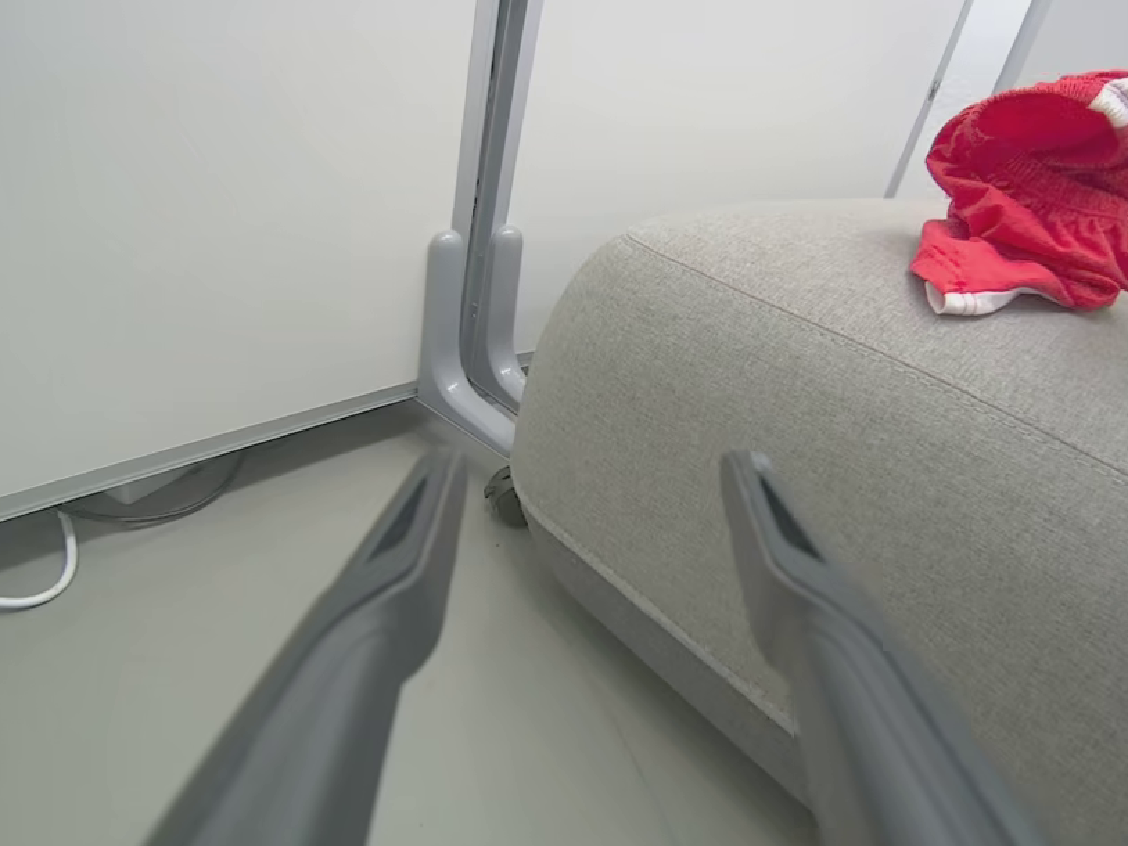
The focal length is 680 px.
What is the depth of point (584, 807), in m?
0.447
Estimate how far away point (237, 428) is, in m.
0.582
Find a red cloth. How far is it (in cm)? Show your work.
Pixel: (1051, 168)
Opposite edges: (1059, 81), (1068, 306)
Apparent size = √((1068 - 1059)² + (306 - 81)²) = 225 px
Physical size ≈ 12.3 cm
Depth = focal length × physical size / apparent size = 680 × 12.3 / 225 = 37.2 cm
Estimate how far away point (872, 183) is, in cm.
134.1
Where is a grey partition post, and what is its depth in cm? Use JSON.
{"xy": [471, 375], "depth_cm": 76.5}
